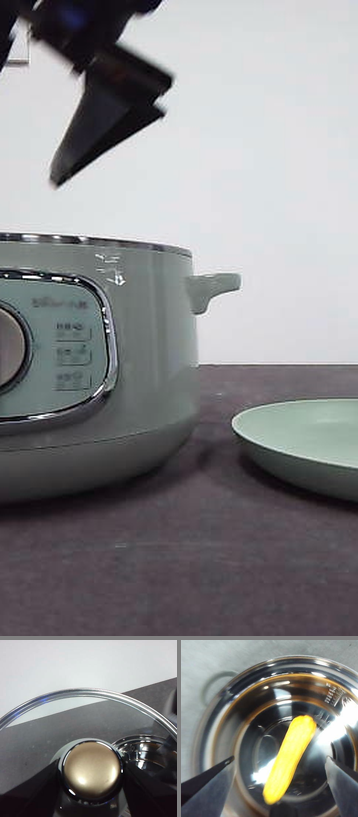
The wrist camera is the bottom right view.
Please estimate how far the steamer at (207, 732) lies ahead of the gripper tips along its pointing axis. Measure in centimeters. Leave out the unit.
6.7
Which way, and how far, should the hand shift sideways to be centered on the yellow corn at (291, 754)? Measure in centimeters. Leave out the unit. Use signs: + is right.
+1.4
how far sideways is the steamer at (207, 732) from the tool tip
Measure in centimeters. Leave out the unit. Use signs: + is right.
-8.6
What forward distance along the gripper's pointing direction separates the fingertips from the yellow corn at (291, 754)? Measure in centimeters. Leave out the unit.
8.6
